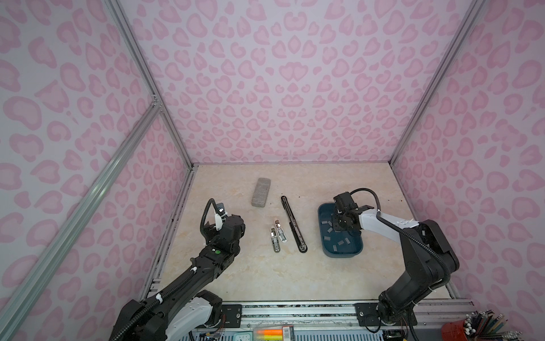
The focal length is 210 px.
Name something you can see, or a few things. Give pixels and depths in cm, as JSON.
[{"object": "aluminium base rail", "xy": [232, 314], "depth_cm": 74.9}, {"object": "grey stone block", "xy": [260, 195], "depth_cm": 105.1}]
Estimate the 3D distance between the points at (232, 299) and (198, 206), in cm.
47.0
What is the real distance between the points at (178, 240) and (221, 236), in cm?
42.5
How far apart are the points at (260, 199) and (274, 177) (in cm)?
18.7
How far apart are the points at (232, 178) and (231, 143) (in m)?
0.193
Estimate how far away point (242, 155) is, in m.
1.232
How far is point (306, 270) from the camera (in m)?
0.855
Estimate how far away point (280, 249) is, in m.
0.908
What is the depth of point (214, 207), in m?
0.674
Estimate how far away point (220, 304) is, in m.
0.670
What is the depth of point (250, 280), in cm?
83.4
